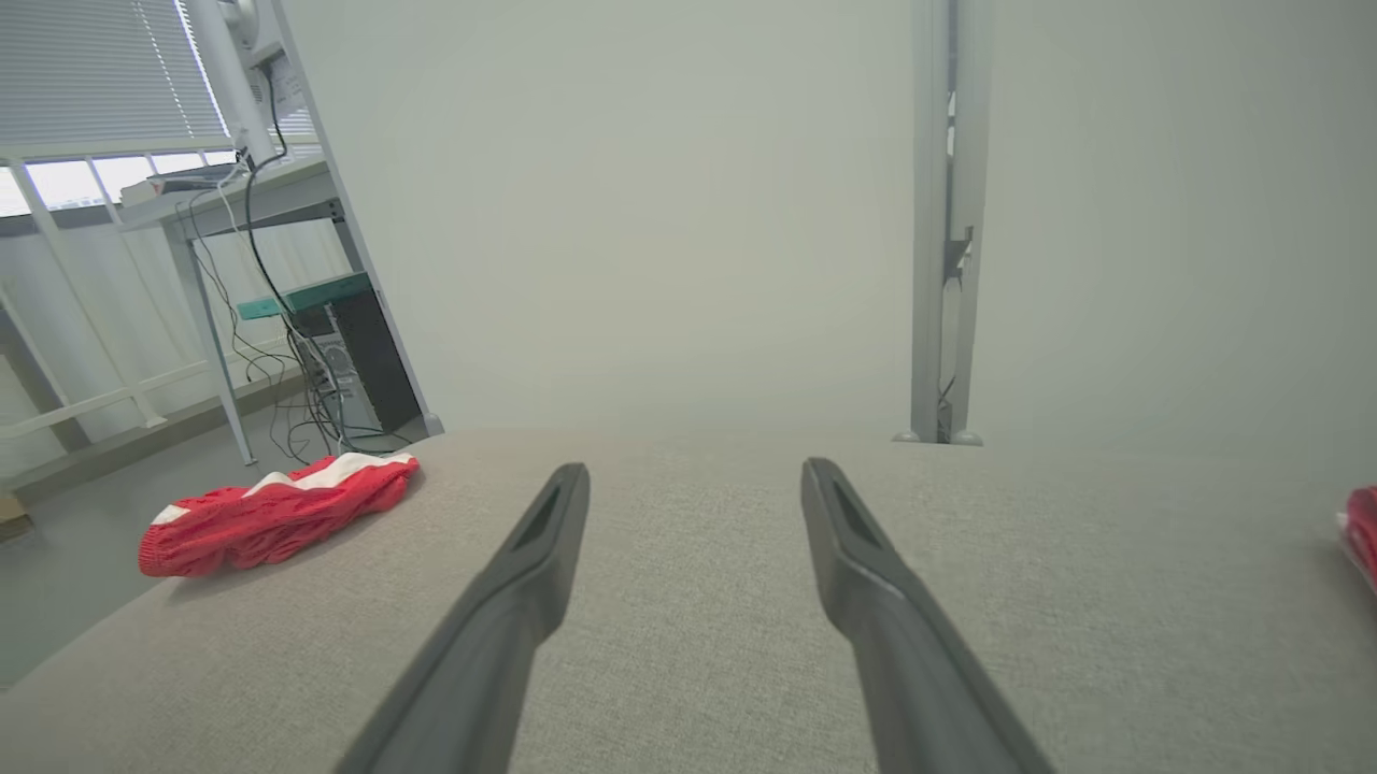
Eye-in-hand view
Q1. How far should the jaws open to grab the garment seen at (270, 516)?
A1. My estimate is 6.7 cm.

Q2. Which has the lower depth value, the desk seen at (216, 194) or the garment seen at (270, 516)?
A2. The garment is closer to the camera.

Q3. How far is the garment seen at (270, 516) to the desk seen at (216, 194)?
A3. I'd say 121.5 cm.

